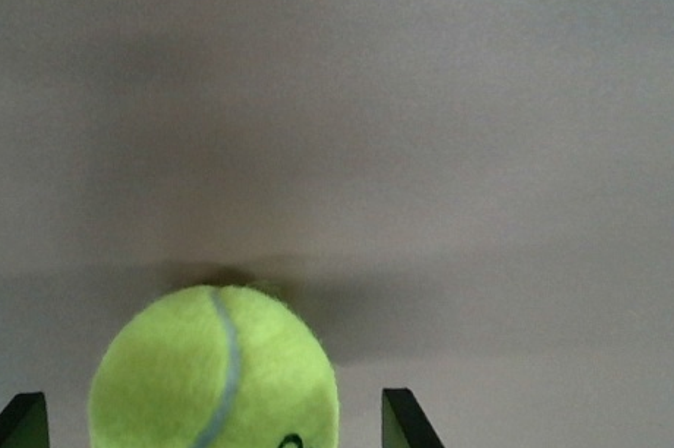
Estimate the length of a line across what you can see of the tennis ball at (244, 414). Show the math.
Physical size ~ 6.1 cm
Edge pixels: (90, 414), (337, 414)
Size in pixels = 337 - 90 = 247 px
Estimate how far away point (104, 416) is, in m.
0.14
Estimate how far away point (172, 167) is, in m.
0.16
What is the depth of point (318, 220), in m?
0.17
